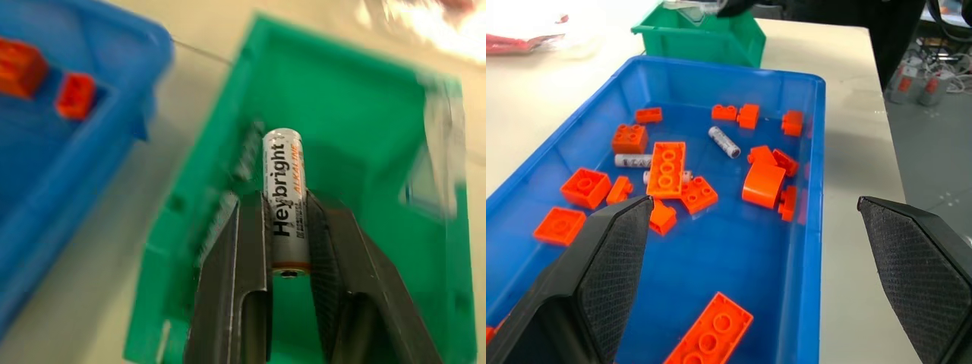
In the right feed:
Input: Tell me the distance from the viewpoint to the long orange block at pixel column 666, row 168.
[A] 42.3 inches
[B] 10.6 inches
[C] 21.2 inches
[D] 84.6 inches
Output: B
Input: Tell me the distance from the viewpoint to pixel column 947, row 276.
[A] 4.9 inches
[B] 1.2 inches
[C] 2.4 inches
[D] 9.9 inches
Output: C
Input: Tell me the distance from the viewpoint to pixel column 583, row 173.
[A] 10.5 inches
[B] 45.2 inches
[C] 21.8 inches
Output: A
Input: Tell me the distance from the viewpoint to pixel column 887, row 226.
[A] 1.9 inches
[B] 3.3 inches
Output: B
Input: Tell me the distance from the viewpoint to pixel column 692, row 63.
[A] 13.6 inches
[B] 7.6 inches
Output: A
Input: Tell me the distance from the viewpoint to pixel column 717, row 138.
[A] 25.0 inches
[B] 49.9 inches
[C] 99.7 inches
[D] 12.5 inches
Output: D
